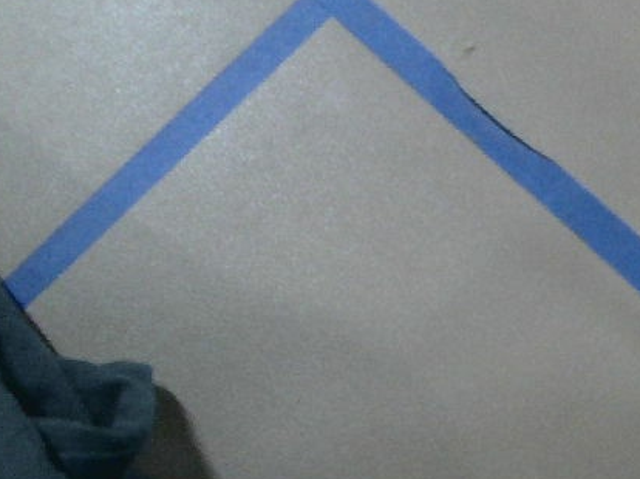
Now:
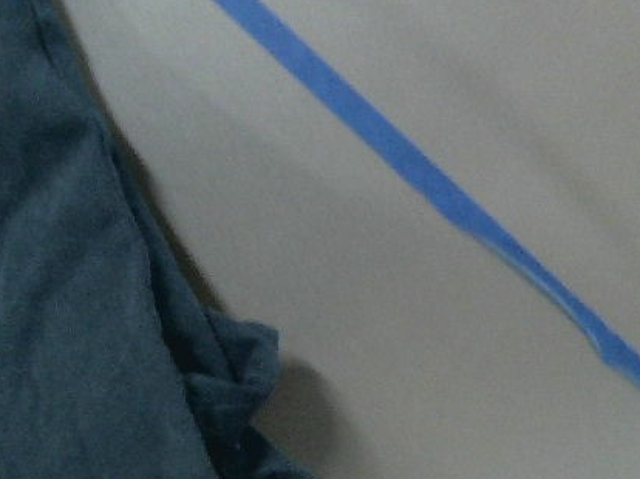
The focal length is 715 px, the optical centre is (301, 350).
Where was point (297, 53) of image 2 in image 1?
out of view
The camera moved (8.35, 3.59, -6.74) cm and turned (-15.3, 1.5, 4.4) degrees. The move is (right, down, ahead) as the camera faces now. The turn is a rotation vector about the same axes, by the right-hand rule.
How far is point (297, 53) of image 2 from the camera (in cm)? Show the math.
Match in image 1: out of view, so can't triangulate
Estimated depth ≈ 22.3 cm
